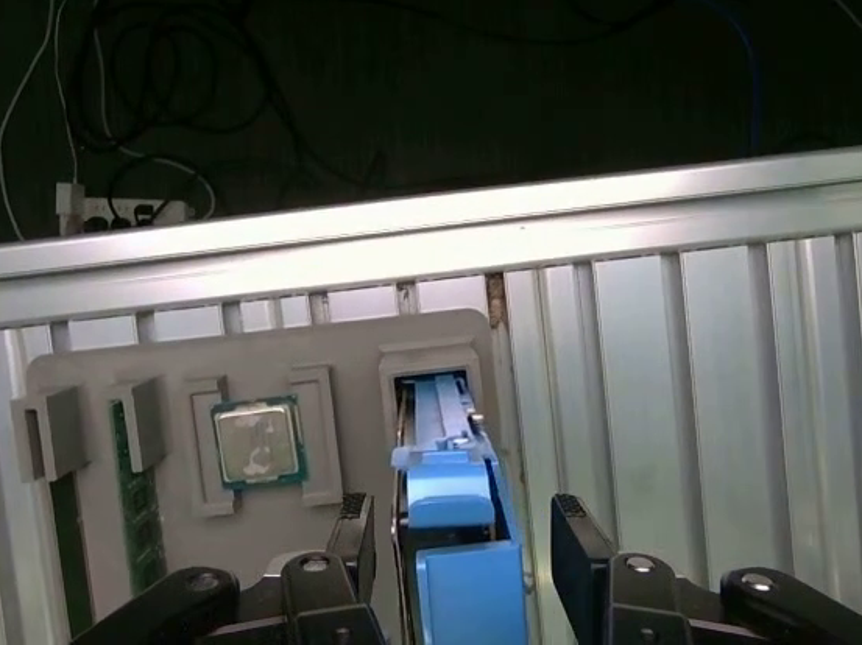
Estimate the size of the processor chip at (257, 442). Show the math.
Physical span ≈ 3.4 cm
Endpoints: (218, 448), (299, 436)
Apparent span = √((299 - 218)² + (448 - 436)²) = 82 px
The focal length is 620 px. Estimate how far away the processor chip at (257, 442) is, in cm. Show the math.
Depth = focal length × physical span / apparent span = 620 × 3.4 / 82 = 25.7 cm
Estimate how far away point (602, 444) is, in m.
0.28
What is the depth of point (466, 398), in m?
0.21
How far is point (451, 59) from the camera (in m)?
1.09
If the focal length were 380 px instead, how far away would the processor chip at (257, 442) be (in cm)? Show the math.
Depth = focal length × physical span / apparent span = 380 × 3.4 / 82 = 15.8 cm
